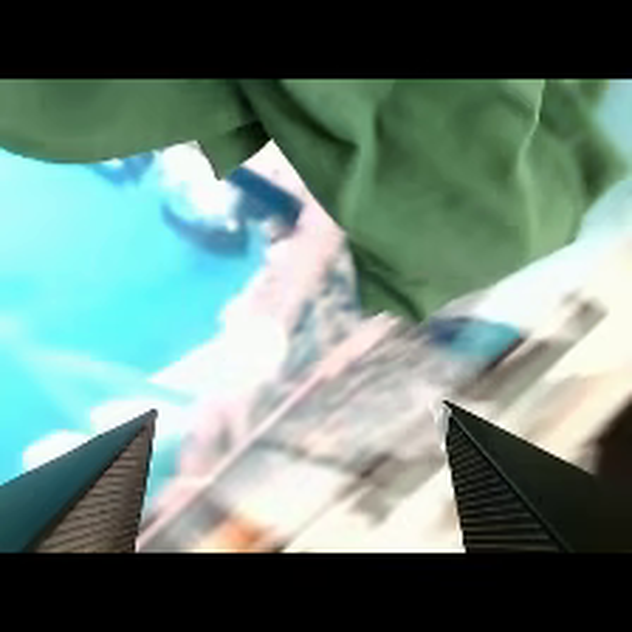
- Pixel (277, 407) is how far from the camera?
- 32.8 cm
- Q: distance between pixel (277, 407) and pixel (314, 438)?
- 4.3 cm
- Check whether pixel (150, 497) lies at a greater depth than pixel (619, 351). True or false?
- false
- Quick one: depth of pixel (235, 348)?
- 29.0 cm
